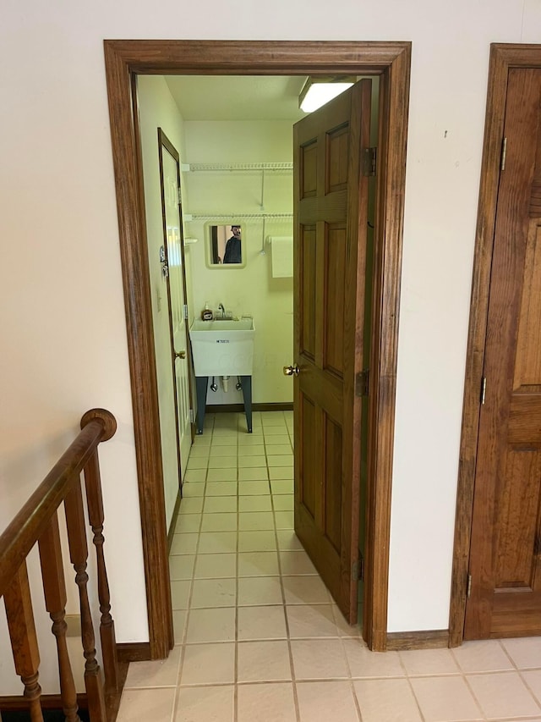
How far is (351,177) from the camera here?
1.84 m

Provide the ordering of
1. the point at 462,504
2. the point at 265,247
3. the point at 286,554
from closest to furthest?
the point at 462,504
the point at 286,554
the point at 265,247

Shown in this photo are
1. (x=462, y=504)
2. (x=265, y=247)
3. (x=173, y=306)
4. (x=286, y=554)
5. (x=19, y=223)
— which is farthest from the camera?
(x=265, y=247)

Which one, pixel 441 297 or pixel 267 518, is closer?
pixel 441 297

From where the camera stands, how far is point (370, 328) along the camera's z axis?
6.18ft

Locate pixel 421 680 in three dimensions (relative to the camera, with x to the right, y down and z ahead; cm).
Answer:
(54, 114, 188)

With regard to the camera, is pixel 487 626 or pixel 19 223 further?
pixel 487 626

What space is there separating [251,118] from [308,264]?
2328mm

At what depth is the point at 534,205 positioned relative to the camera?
1719 millimetres

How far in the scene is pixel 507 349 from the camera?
1.82 meters

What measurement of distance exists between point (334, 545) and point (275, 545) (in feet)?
1.69

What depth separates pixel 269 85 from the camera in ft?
10.3

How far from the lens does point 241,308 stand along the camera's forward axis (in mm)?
4609

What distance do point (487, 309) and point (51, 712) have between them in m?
2.25

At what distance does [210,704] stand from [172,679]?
18cm

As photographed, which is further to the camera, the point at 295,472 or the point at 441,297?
the point at 295,472

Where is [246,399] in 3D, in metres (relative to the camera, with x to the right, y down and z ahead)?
(-0.20, 0.31, 4.31)

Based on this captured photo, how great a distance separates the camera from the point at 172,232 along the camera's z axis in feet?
10.5

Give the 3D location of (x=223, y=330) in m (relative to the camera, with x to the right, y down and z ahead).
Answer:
(-0.38, -0.25, 4.26)

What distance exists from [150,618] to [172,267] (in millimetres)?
1973

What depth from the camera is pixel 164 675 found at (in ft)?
6.28

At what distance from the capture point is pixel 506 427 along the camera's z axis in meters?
1.88

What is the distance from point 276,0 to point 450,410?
4.63 ft
